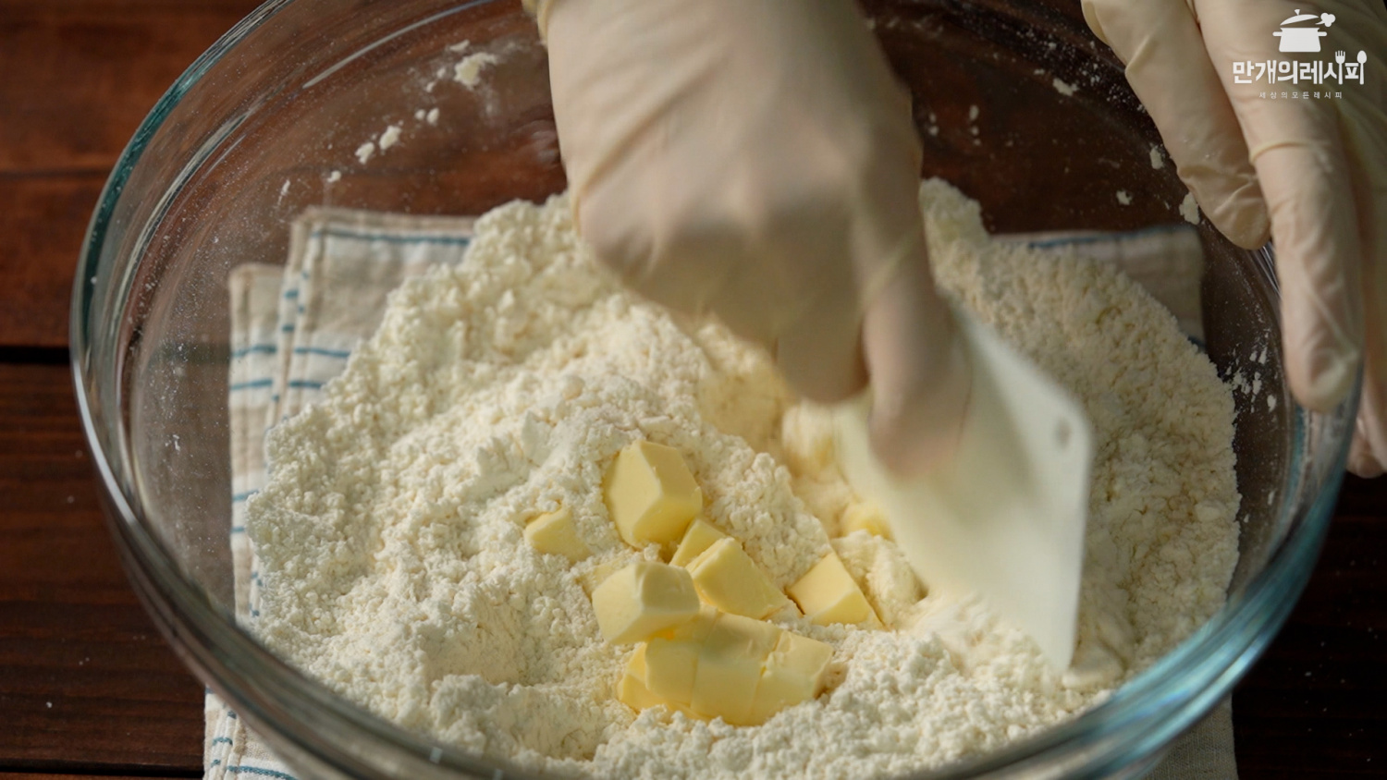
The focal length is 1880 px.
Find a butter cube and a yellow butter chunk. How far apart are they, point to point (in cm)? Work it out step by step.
Butter cube: at (732, 666), depth ≈ 45.2 cm
Yellow butter chunk: at (644, 602), depth ≈ 44.8 cm
Difference across the image ≈ 2.7 cm
Depth difference = 45.2 − 44.8 = 0.4 cm
Distance = √(difference across the image² + depth difference²) = √(2.7² + 0.4²) = 2.7 cm
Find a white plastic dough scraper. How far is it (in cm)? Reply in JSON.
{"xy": [995, 494], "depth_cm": 46.0}
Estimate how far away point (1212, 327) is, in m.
0.515
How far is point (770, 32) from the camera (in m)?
0.456
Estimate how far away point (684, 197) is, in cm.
45.5
